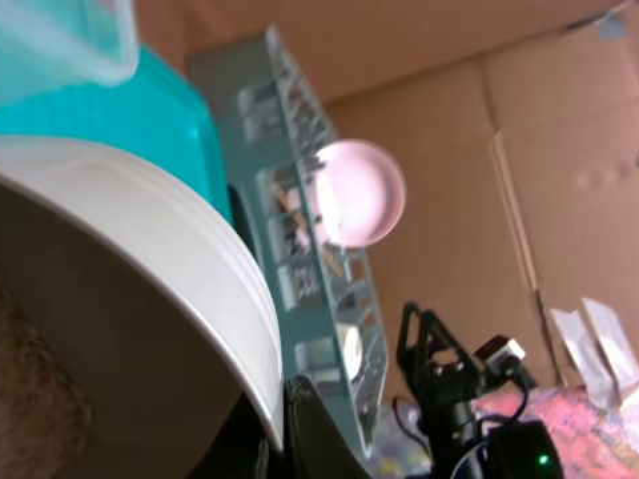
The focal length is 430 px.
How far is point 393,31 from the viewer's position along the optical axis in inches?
34.54

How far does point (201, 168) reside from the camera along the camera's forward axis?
45.7 centimetres

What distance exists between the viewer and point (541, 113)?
1038 millimetres

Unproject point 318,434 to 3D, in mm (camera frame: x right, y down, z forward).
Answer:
(0, 30, 66)

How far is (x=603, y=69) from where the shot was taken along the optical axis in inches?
40.05

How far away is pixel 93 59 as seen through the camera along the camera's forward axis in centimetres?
14.0

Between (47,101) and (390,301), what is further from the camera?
(390,301)

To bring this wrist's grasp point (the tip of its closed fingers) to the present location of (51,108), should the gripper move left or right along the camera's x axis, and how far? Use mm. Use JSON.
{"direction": "left", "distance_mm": 156}

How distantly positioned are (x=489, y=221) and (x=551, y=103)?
0.992 feet

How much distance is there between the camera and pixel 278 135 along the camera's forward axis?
475 millimetres

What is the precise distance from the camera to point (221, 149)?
48.1cm

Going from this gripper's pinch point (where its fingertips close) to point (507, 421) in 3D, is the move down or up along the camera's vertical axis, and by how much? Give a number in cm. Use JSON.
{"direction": "down", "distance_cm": 16.7}

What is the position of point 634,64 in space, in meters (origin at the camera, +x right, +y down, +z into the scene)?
(0.686, -0.384, 1.006)

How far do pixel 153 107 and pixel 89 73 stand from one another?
25.8cm

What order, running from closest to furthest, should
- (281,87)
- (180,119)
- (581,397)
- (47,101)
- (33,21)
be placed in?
(33,21)
(47,101)
(180,119)
(281,87)
(581,397)

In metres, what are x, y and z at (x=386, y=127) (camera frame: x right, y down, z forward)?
(0.166, -0.284, 1.110)

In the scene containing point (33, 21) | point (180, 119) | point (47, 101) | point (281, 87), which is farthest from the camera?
point (281, 87)

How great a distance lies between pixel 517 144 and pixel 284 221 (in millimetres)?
782

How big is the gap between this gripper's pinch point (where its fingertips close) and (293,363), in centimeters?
37.8

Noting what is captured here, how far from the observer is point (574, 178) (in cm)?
101.5

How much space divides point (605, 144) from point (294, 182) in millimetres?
858

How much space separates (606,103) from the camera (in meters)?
1.012

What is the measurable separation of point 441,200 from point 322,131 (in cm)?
37.5

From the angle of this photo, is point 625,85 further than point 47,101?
Yes

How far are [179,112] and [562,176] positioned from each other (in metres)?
0.905

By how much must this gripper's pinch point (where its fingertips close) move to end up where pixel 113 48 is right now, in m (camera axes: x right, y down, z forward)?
(-0.069, -0.107, 0.063)

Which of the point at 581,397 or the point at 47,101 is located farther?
the point at 581,397
